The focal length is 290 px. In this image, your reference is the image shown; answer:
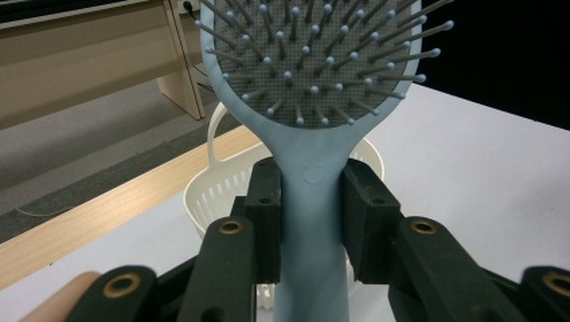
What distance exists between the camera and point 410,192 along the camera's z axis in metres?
0.351

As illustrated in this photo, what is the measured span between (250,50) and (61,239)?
1.297ft

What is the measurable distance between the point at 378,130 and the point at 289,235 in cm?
39.6

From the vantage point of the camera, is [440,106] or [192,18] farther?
[192,18]

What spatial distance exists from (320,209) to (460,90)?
936 millimetres

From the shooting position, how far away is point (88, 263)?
298mm

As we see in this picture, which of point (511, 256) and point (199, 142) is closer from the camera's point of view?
point (511, 256)

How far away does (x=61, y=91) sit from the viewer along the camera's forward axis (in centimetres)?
134.8

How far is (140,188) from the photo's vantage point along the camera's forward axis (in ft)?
1.352

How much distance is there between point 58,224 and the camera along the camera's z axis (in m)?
0.369

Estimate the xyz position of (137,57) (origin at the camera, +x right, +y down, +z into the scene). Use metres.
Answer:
(-0.751, -0.534, 1.489)

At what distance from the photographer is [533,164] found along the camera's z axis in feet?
1.241

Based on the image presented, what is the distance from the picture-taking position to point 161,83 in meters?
2.106

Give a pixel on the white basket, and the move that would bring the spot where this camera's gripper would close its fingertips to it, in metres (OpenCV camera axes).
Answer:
(222, 195), offset (-0.065, 0.024, 0.148)

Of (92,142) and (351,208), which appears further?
(92,142)

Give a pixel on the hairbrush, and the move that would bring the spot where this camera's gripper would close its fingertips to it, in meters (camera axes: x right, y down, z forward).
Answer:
(312, 134), offset (-0.002, -0.014, -0.025)

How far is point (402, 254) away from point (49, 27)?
5.378 ft

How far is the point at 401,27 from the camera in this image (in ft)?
0.258

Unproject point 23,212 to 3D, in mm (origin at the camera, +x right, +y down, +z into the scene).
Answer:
(-1194, 240, 1324)
